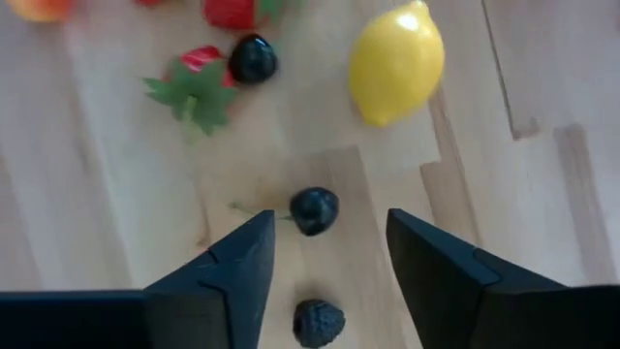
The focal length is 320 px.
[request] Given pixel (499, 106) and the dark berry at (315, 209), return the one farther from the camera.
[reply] pixel (499, 106)
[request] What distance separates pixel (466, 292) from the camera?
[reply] roughly 6.3 centimetres
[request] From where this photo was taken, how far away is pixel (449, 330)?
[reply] roughly 7.0 centimetres
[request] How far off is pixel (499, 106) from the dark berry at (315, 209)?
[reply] roughly 12.0 centimetres
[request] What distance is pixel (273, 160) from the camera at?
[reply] roughly 16.8 centimetres
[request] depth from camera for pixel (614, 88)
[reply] roughly 17.9 centimetres
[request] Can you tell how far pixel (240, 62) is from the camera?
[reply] roughly 14.8 centimetres
